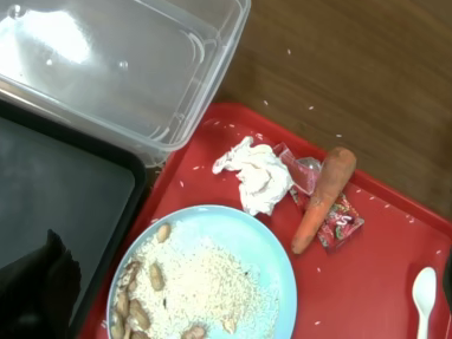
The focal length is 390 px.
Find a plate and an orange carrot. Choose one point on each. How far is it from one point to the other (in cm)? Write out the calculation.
Plate: at (221, 225), depth ≈ 40.6 cm
Orange carrot: at (337, 169), depth ≈ 43.0 cm
Offset in the image plane ≈ 13.9 cm
Depth offset = 43.0 - 40.6 = 2.4 cm
Distance = √(offset in the image plane² + depth offset²) = √(13.9² + 2.4²) = 14.1 cm
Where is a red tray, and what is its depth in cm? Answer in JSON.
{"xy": [353, 280], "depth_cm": 44.4}
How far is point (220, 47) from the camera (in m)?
0.39
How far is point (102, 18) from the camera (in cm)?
43.5
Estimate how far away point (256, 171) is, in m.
0.41
